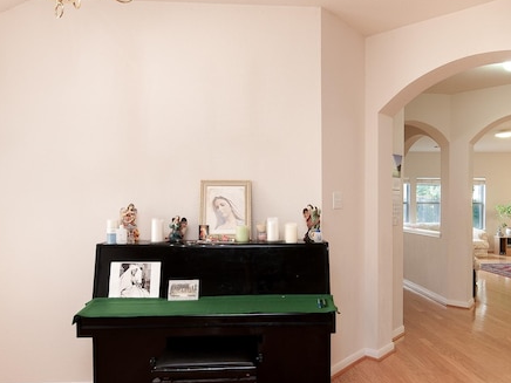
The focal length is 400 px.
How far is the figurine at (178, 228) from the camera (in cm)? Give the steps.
Edge pixels: (177, 215), (177, 243)
Physical span ≈ 19.3 cm
Apparent span = 243 − 215 = 28 px
Distance from the camera = focal length × physical span ÷ apparent span = 400 × 19.3 ÷ 28 = 275.7 cm
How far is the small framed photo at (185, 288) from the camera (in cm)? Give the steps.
Edge pixels: (167, 290), (199, 290)
Physical span ≈ 21.1 cm
Apparent span = 199 − 167 = 32 px
Distance from the camera = focal length × physical span ÷ apparent span = 400 × 21.1 ÷ 32 = 263.8 cm
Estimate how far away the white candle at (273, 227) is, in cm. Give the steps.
Edge pixels: (272, 217), (272, 241)
Physical span ≈ 17.0 cm
Apparent span = 241 − 217 = 24 px
Distance from the camera = focal length × physical span ÷ apparent span = 400 × 17.0 ÷ 24 = 283.3 cm
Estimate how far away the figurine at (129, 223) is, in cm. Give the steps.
Edge pixels: (129, 203), (132, 243)
Physical span ≈ 27.6 cm
Apparent span = √((132 − 129)² + (243 − 203)²) = 40 px
Distance from the camera = focal length × physical span ÷ apparent span = 400 × 27.6 ÷ 40 = 276.0 cm
